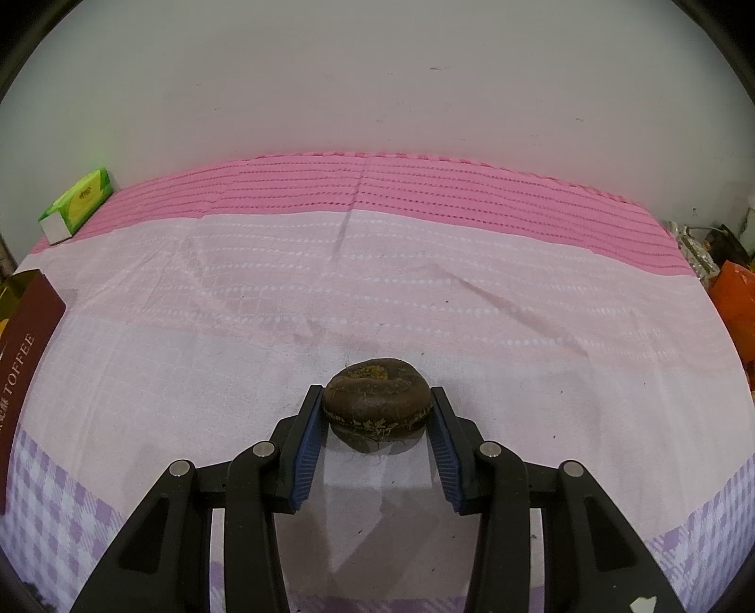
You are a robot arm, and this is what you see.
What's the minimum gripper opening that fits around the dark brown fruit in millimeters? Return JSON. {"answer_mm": 40}
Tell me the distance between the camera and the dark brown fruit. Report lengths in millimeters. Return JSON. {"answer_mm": 98}
